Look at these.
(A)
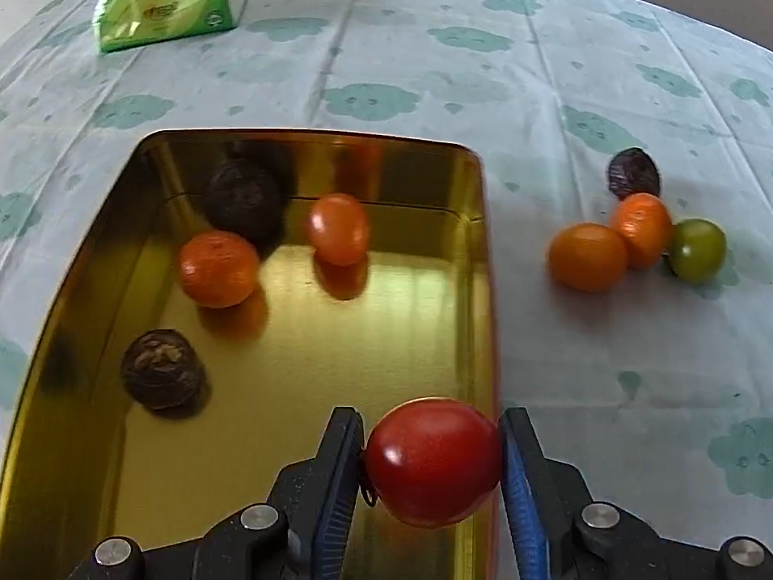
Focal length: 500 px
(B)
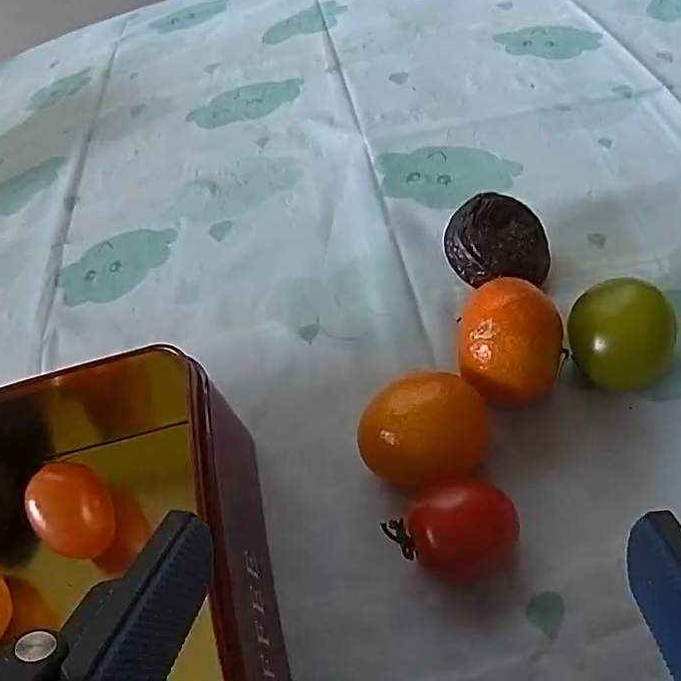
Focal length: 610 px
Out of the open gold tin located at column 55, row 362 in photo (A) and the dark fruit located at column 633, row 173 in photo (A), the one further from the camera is the dark fruit.
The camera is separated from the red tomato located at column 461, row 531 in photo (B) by 16.1cm.
